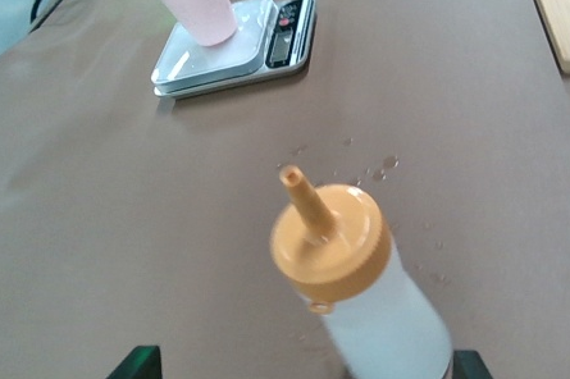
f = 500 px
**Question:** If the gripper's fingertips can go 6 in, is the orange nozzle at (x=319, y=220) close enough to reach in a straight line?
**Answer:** yes

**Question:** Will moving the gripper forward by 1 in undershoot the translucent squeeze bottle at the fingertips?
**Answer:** yes

